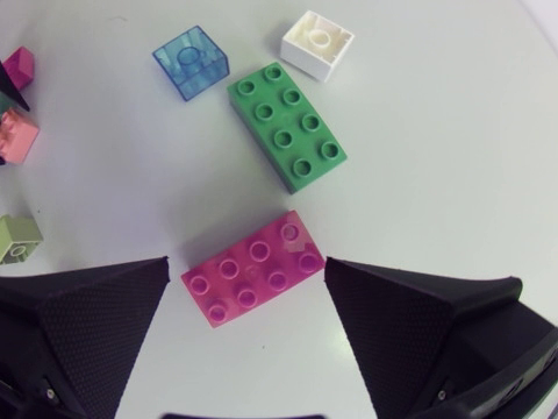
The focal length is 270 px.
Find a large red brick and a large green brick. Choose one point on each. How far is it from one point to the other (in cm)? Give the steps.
Large red brick: pixel (251, 283), depth ≈ 11.8 cm
Large green brick: pixel (287, 126), depth ≈ 12.4 cm
Offset in the image plane ≈ 7.6 cm
Depth offset = 12.4 − 11.8 = 0.6 cm
Straight-line distance = √(offset in the image plane² + depth offset²) = √(7.6² + 0.6²) = 7.6 cm
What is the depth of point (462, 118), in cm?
14.2
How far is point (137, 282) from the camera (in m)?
0.085
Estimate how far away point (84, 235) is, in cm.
14.0
